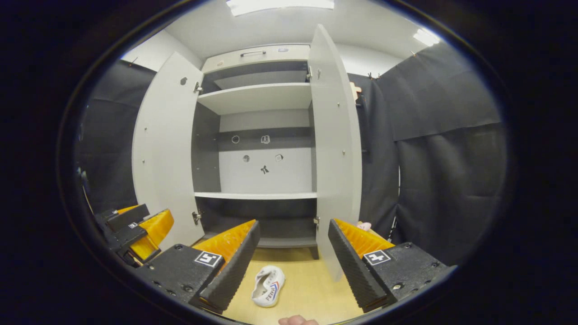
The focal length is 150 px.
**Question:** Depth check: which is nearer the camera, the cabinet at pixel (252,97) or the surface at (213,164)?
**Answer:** cabinet at pixel (252,97)

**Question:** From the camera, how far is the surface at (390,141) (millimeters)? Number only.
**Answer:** 935

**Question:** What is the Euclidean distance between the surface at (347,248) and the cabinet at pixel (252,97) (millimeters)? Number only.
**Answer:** 660

